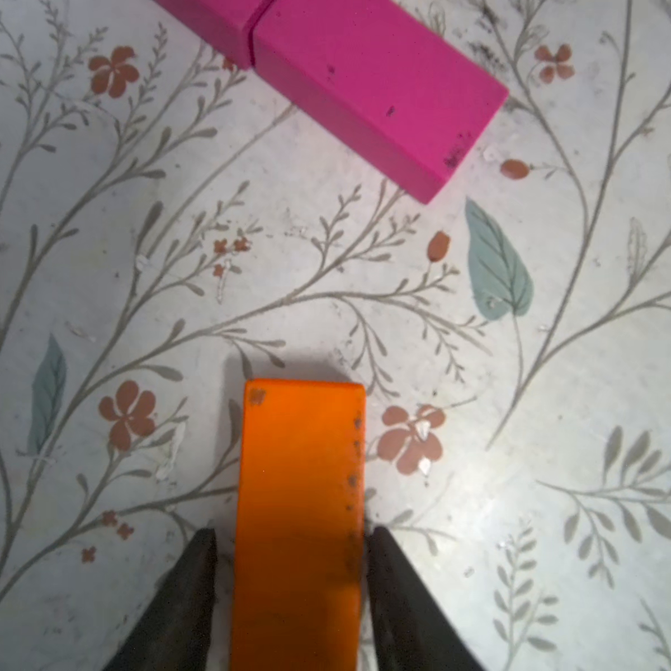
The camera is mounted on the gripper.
Please report the distance between the fingertips and the pink blocks at (369, 99). Report lengths in m. Number only.
0.105

